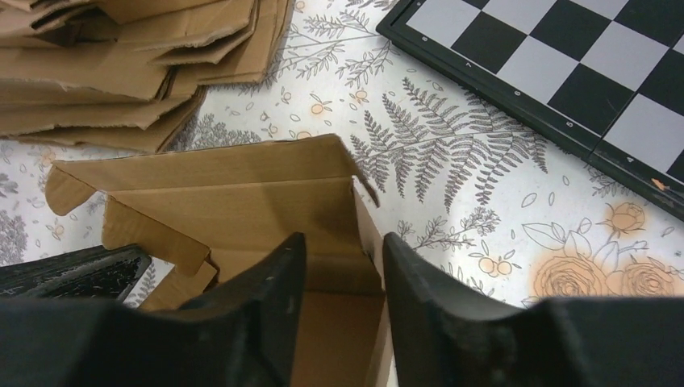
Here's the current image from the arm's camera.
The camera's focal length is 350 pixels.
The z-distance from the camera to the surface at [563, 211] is 21.5 centimeters.
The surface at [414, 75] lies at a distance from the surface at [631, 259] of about 17.9 centimeters.
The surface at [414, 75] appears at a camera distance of 25.2 centimeters.
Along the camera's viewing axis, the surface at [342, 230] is 16.2 centimeters out.
